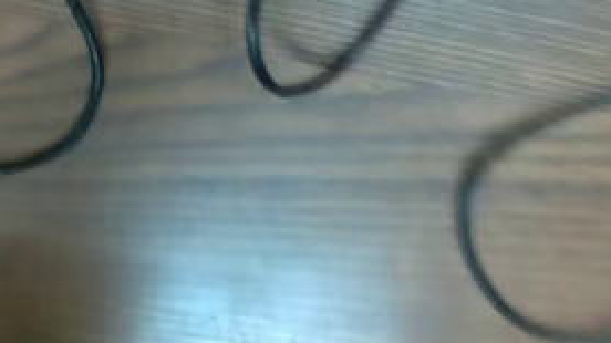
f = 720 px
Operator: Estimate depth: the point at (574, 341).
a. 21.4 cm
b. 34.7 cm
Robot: b
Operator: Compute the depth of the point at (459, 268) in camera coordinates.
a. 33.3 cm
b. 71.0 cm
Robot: a
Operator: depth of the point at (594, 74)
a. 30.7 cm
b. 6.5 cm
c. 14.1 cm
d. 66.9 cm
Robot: a
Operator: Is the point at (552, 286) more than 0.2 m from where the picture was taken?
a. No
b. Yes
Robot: b
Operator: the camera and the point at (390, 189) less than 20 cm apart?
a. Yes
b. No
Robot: b
